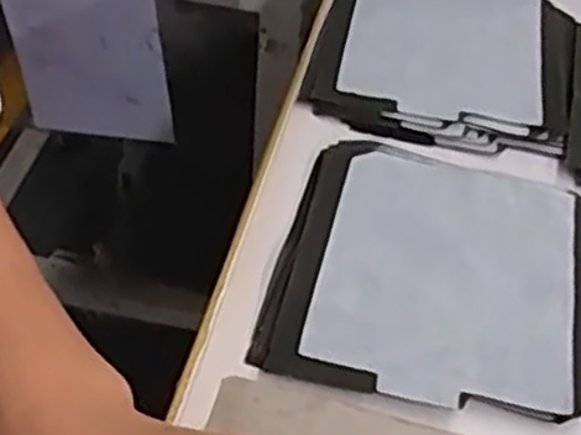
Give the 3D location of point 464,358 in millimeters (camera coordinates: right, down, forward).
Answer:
(69, 56, 359)

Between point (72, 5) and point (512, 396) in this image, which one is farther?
point (72, 5)

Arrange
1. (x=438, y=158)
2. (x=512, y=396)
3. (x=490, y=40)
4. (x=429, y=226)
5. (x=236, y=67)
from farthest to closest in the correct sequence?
(x=236, y=67) > (x=490, y=40) > (x=438, y=158) > (x=429, y=226) > (x=512, y=396)

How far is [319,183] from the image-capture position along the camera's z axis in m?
0.426

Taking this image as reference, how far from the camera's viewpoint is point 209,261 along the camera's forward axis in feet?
3.854

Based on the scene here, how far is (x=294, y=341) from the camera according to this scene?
0.362m

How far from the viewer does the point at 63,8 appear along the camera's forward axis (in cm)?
78.2

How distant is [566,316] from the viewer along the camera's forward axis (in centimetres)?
38.1

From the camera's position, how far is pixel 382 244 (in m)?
0.401

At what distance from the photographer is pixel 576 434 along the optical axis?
345mm

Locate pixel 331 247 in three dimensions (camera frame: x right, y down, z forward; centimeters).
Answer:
(1.8, 1.3, 39.5)

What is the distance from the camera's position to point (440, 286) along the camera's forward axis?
38.5cm

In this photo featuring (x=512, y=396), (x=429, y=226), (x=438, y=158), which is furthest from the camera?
(x=438, y=158)

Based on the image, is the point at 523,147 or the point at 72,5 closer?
the point at 523,147

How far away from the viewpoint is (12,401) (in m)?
0.305

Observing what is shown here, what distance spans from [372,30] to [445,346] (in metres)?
0.209

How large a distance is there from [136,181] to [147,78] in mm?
367

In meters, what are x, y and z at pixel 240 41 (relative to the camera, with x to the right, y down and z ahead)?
(-0.073, -0.259, 1.334)

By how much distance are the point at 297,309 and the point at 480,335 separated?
0.075 metres

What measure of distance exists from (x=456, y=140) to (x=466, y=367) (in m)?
0.139

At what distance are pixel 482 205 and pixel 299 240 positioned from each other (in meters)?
0.089

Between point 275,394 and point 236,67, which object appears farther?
point 236,67

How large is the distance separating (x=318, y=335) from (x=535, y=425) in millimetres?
90
